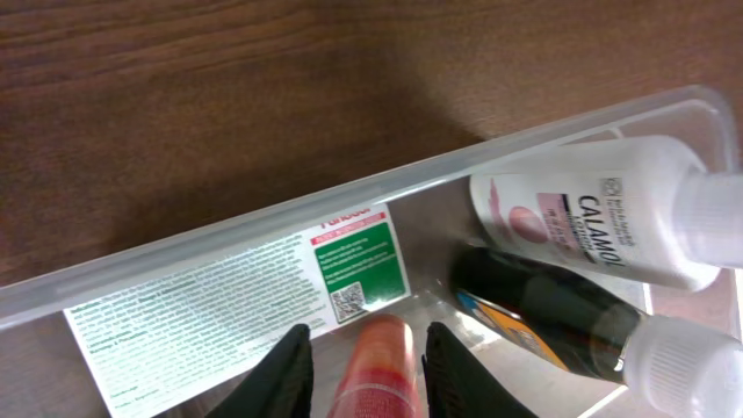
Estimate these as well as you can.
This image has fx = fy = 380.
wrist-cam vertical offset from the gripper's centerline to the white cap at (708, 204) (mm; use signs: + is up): +23
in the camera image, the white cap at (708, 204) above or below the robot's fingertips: above
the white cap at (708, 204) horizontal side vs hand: right
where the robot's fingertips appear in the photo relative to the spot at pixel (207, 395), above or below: above
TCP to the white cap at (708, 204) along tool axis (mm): 33
